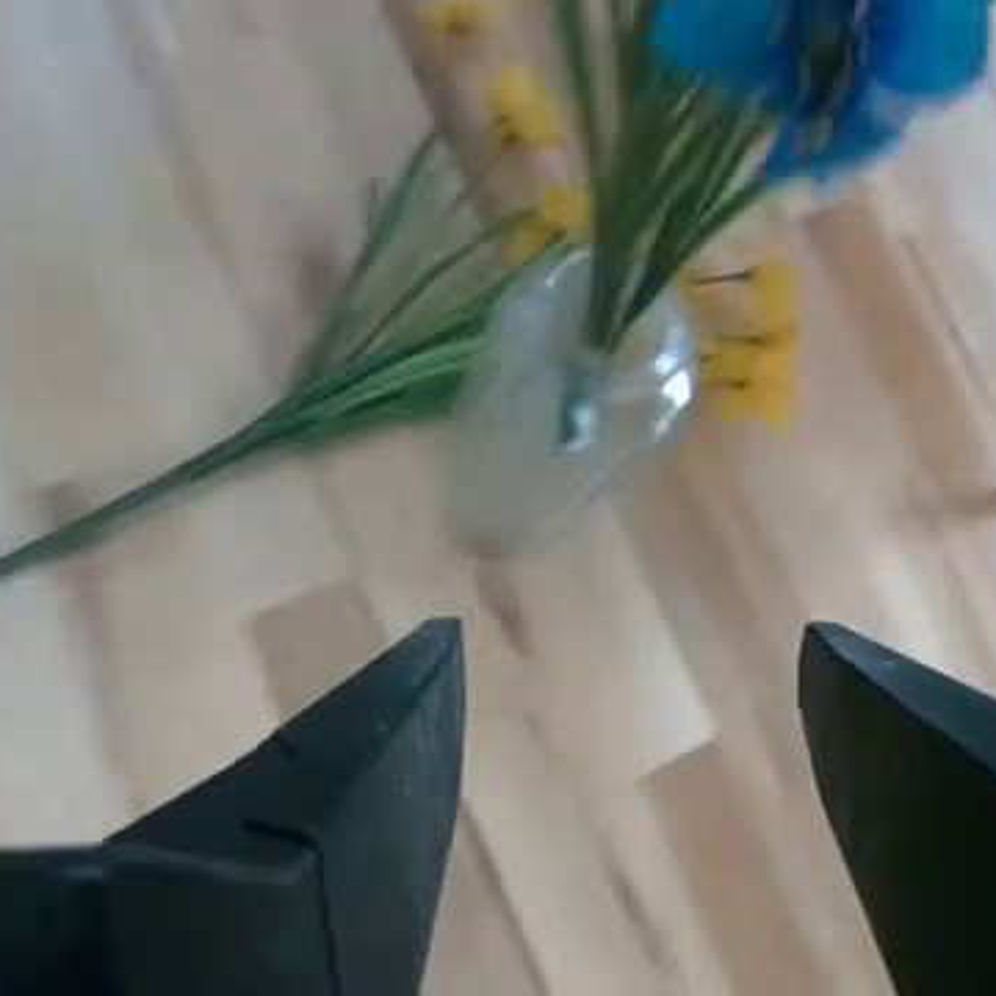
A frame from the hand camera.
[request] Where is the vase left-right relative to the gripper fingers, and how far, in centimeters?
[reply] left: 0.7 cm
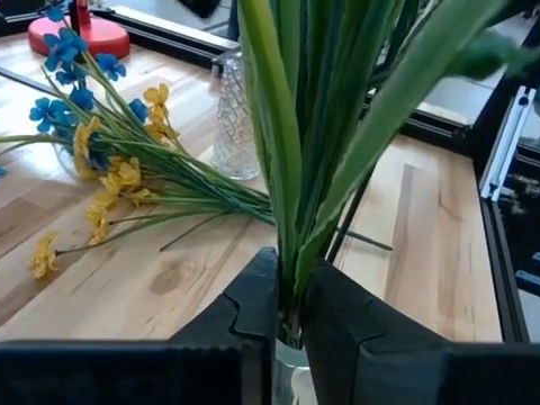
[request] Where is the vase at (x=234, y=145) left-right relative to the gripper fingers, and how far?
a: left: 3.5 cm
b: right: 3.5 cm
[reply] a: left: 3.5 cm
